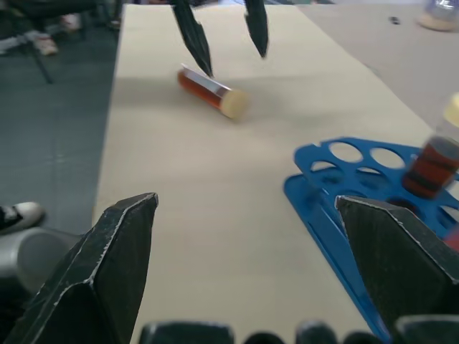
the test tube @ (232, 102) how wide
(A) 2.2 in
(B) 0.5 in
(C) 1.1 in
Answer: C
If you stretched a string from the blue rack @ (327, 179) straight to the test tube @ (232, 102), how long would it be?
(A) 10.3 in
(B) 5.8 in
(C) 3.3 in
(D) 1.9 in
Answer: B
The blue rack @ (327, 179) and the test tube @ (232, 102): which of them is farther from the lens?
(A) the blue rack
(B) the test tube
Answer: B
